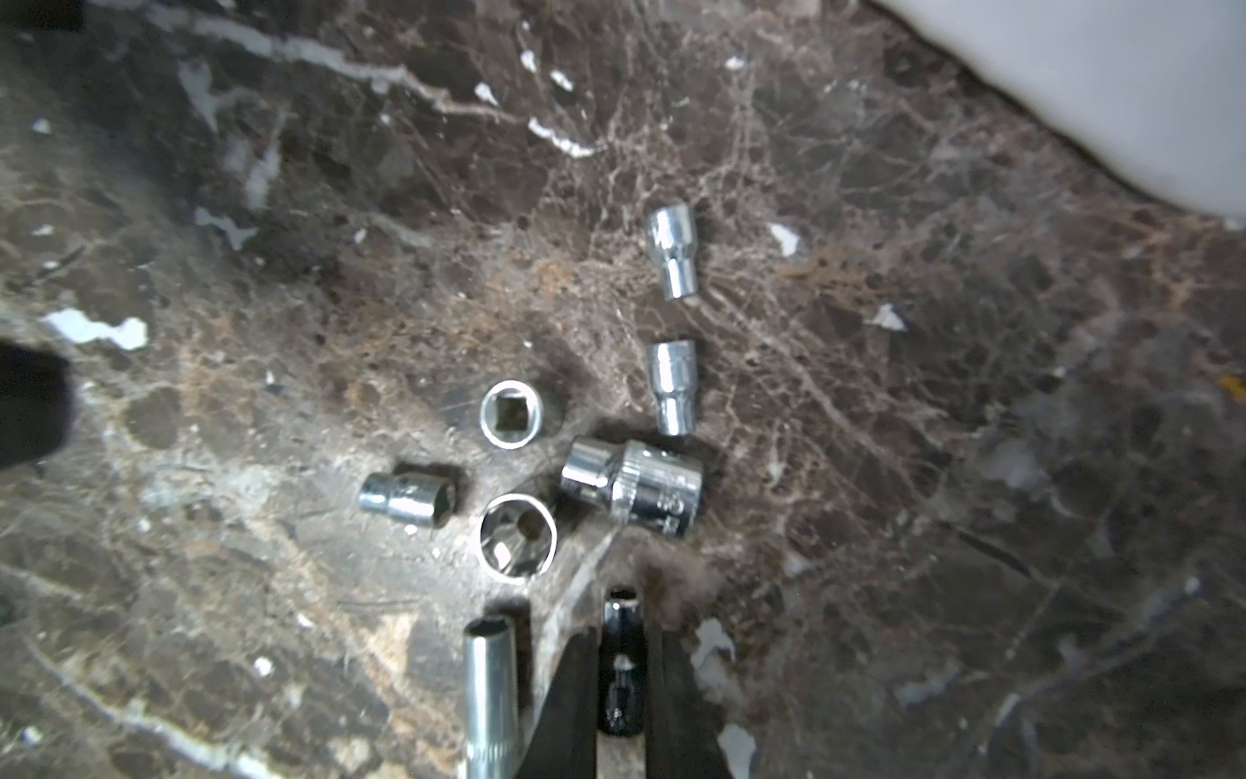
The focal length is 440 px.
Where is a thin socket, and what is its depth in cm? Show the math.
Pixel: (672, 358)
Opposite edges: (670, 342), (677, 435)
Size in the image = sqrt((677 - 670)**2 + (435 - 342)**2) = 93 px
Actual size ~ 1.9 cm
Depth = focal length * actual size / size in the image = 440 * 1.9 / 93 = 9.0 cm
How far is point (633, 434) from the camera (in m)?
0.10
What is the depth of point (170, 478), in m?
0.11
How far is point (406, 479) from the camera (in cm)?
10.0
